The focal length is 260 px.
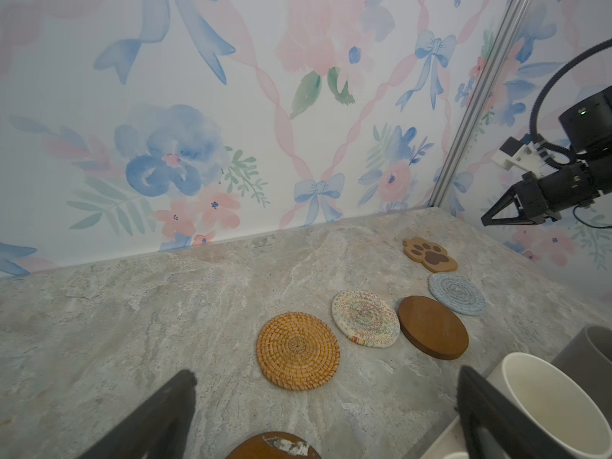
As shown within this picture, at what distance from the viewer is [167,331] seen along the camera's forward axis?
0.328 m

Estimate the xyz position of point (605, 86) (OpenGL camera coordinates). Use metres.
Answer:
(0.672, 0.300, -0.541)

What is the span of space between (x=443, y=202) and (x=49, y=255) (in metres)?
0.996

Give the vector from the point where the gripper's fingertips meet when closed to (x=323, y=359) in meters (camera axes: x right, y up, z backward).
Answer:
(0.018, -0.100, -0.225)

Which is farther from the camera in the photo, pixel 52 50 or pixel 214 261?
pixel 214 261

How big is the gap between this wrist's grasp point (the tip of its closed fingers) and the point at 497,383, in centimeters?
22.7

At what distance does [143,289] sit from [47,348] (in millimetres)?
106

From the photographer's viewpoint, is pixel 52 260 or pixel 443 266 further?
pixel 443 266

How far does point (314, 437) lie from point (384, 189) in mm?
612

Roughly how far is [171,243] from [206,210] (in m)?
0.081

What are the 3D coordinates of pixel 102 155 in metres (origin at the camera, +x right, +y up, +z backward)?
(-0.278, 0.096, -0.375)

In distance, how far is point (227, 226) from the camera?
52.4 centimetres

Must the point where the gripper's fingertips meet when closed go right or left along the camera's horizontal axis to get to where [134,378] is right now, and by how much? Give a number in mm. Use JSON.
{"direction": "left", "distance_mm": 184}

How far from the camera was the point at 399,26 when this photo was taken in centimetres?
52.4

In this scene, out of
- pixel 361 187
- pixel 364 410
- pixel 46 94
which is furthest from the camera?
pixel 361 187

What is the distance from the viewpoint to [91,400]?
256 millimetres

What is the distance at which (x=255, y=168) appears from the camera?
501 millimetres

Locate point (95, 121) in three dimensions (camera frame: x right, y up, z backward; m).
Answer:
(-0.272, 0.132, -0.356)

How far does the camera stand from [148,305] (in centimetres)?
35.6

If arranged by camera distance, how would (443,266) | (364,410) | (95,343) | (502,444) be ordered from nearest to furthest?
(502,444), (364,410), (95,343), (443,266)

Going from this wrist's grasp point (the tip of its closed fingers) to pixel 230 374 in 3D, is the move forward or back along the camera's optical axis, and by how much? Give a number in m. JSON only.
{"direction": "forward", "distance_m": 0.200}

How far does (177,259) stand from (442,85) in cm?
73.5

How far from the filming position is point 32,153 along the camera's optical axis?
341 mm

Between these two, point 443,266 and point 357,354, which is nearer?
point 357,354

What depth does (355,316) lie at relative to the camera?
38.3cm

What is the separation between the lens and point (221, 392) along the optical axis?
10.82 inches
